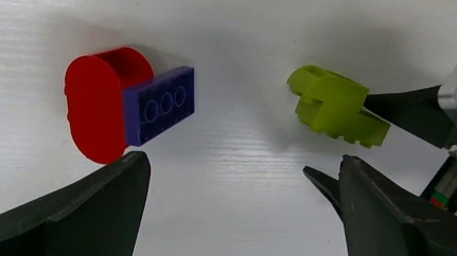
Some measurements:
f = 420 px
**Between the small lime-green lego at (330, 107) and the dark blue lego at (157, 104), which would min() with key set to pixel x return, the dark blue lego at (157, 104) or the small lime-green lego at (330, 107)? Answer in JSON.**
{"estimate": "the dark blue lego"}

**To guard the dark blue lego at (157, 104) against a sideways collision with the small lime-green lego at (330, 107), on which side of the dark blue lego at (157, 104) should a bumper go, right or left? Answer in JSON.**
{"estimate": "right"}

